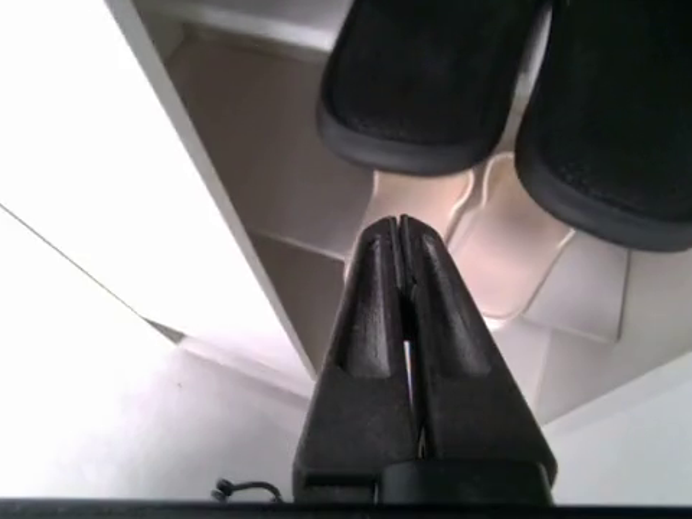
Seen from the camera, the point at 169,473 lies at a depth of 63cm.
Judging by eye, the point at 167,479 is 63cm from the camera.
Looking through the camera, the point at 196,462 is about 63cm away.
